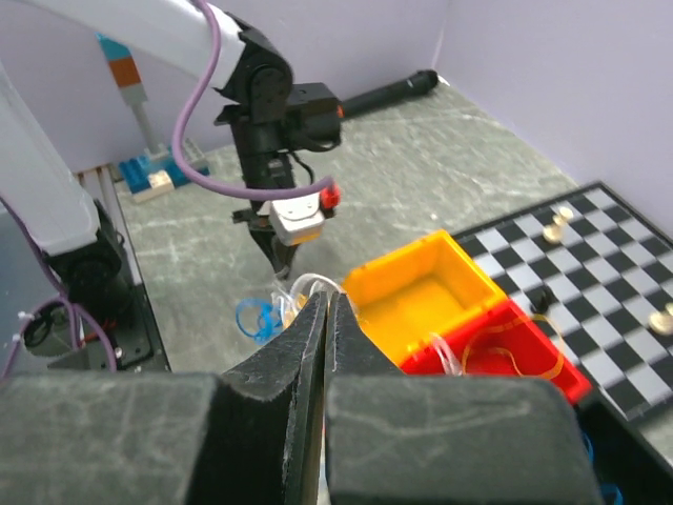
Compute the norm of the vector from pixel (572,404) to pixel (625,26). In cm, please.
51.9
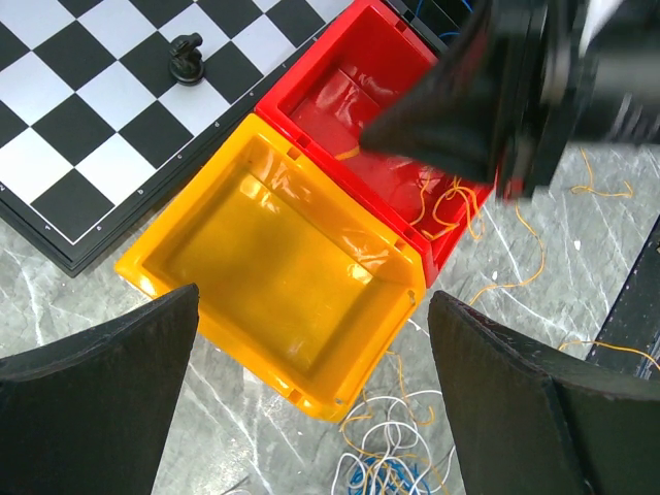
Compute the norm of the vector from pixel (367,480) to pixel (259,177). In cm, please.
25.4
